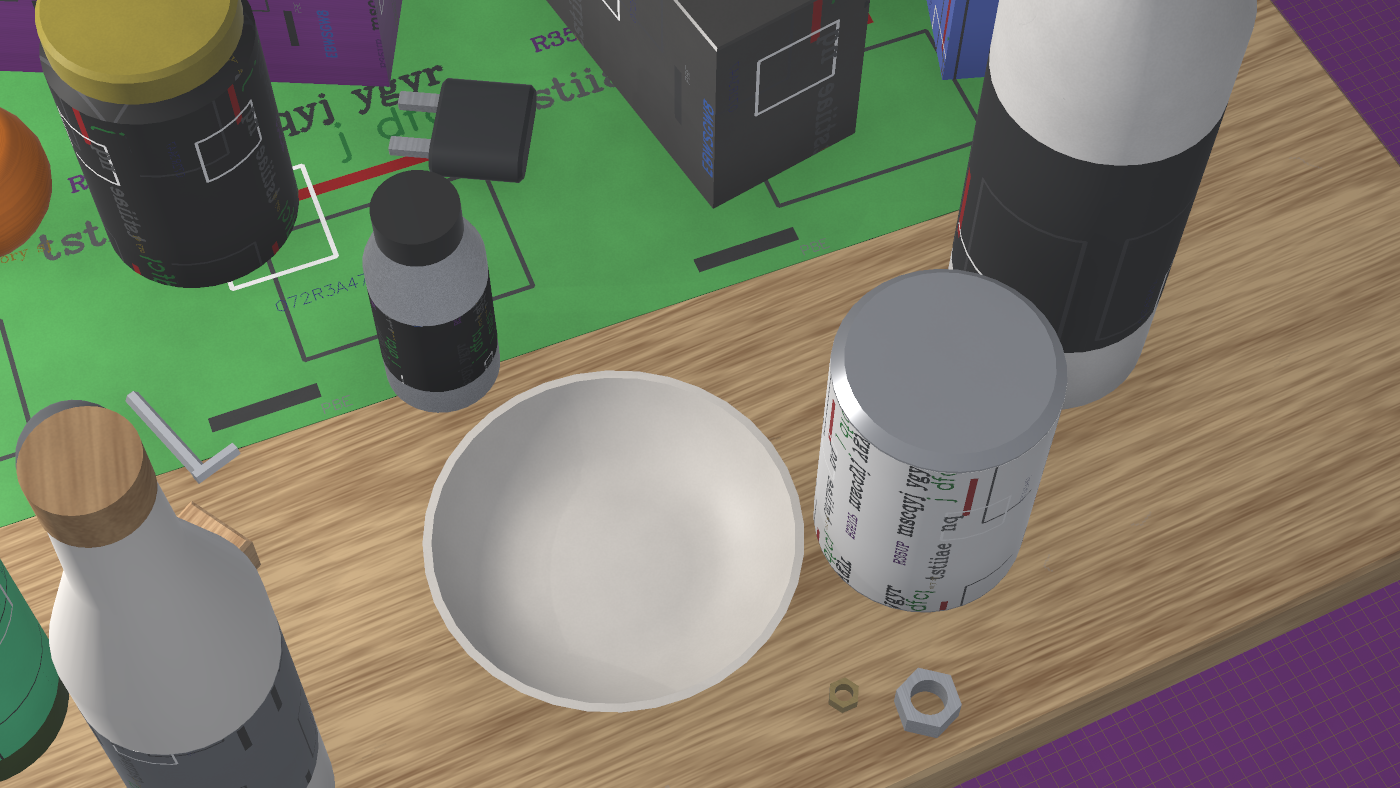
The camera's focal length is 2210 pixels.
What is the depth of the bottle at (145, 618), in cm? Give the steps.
Real size ≈ 5.8 cm
Endpoints: (51, 654), (259, 576)
Apparent size = √((259 - 51)² + (654 - 576)²) = 222 px
Distance = focal length × real size / apparent size = 2210 × 5.8 / 222 = 57.7 cm
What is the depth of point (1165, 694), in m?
1.729
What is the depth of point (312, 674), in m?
0.751
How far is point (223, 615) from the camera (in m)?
0.590
